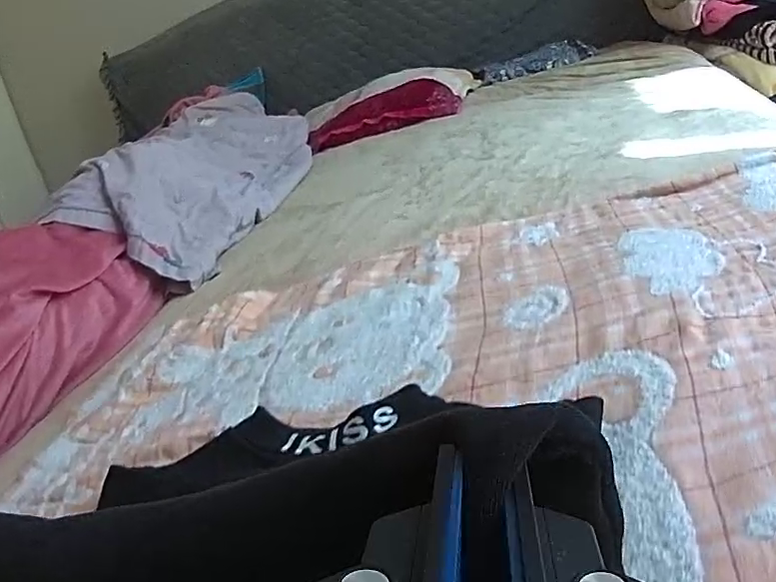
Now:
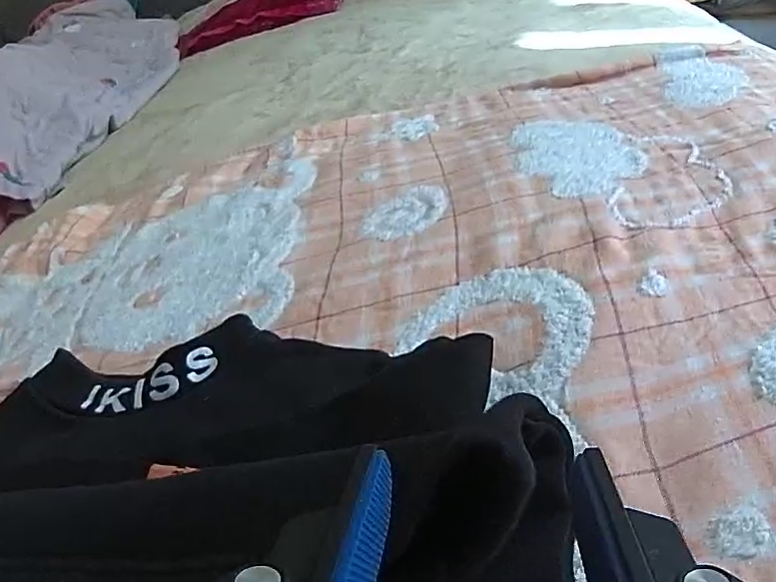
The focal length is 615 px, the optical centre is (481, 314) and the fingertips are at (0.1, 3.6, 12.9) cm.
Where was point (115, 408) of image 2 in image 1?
[312, 450]
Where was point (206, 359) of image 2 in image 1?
[388, 416]
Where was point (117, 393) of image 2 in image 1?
[314, 440]
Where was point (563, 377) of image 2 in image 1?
[652, 427]
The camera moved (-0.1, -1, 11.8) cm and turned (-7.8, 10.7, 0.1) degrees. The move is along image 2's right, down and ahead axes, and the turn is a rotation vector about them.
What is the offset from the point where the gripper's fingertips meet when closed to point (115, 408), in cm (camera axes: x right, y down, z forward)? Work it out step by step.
Same point in image 1: (312, 450)
Lens distortion: too large to triangulate
Depth by eye ≈ 29.1 cm
Right of the camera ≈ -20.0 cm
Down from the camera ≈ 5.2 cm
Offset = (right, down, depth) − fingertips = (-20.0, 5.2, 29.1) − (0.1, 3.6, 12.9) = (-20.1, 1.6, 16.2) cm
Between the fingers? no
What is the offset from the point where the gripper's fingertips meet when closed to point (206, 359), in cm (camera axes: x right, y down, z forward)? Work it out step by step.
Same point in image 1: (388, 416)
Lens distortion: too large to triangulate
Depth by eye ≈ 30.4 cm
Right of the camera ≈ -14.7 cm
Down from the camera ≈ 2.4 cm
Offset = (right, down, depth) − fingertips = (-14.7, 2.4, 30.4) − (0.1, 3.6, 12.9) = (-14.8, -1.2, 17.5) cm
Between the fingers? no
